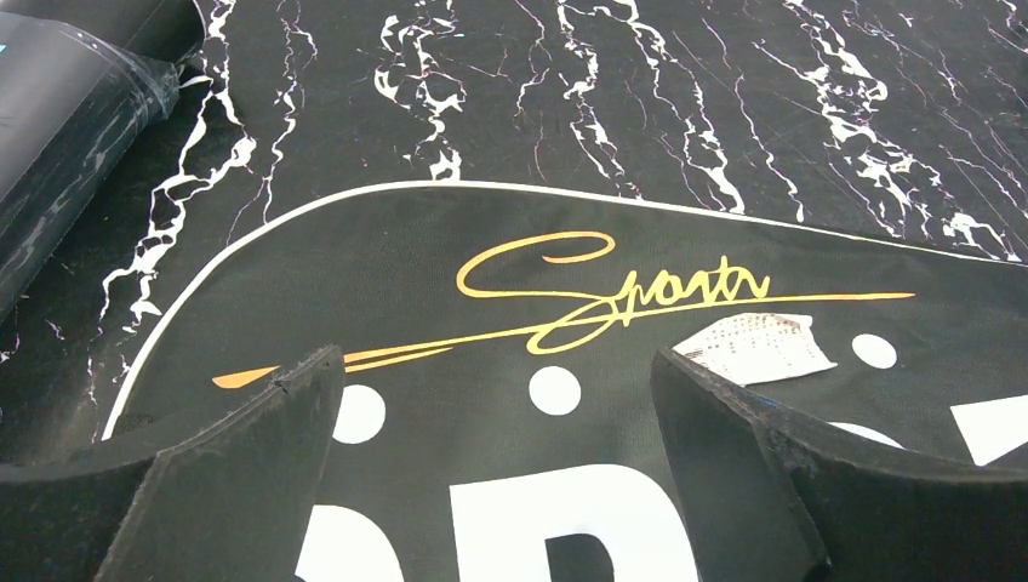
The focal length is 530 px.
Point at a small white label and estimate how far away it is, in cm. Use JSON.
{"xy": [757, 346], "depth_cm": 20.4}
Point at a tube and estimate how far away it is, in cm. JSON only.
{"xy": [73, 109], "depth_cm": 22.0}
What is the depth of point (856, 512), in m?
0.064
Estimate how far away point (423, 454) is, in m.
0.177
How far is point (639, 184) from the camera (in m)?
0.282
